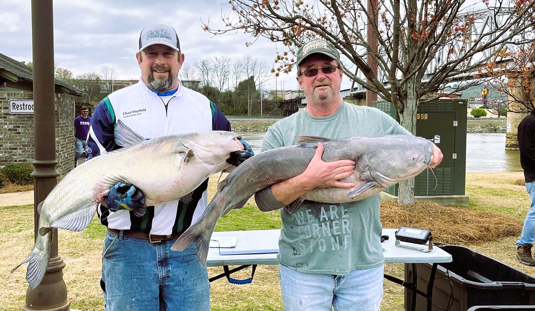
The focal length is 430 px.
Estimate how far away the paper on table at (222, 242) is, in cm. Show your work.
Opposite edges: (209, 242), (236, 242)
True size ≈ 26.2 cm
Apparent size = 236 - 209 = 27 px
Distance from the camera = focal length × true size / apparent size = 430 × 26.2 / 27 = 417.3 cm
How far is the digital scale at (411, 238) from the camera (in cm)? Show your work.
Opposite edges: (395, 236), (432, 241)
True size ≈ 35.2 cm
Apparent size = √((432 - 395)² + (241 - 236)²) = 37 px
Distance from the camera = focal length × true size / apparent size = 430 × 35.2 / 37 = 409.1 cm
